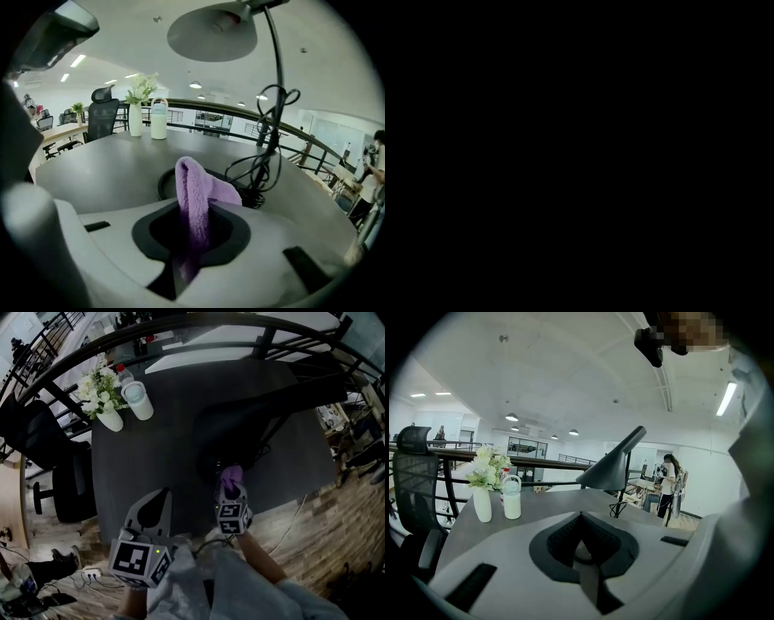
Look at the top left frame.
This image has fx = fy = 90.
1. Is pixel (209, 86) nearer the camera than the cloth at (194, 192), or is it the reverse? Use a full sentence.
Depth-wise, of pixel (209, 86) and the cloth at (194, 192), the nearer is the cloth at (194, 192).
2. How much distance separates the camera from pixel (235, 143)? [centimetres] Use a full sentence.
The range from the camera to pixel (235, 143) is 65.6 centimetres.
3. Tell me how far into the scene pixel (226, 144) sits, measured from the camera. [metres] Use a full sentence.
Measured from the camera, pixel (226, 144) is 0.585 metres away.
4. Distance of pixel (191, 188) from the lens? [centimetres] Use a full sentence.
Pixel (191, 188) has a depth from the camera of 8.2 centimetres.
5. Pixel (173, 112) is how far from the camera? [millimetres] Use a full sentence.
The depth of pixel (173, 112) is 5991 millimetres.
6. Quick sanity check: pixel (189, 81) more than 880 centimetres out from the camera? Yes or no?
no
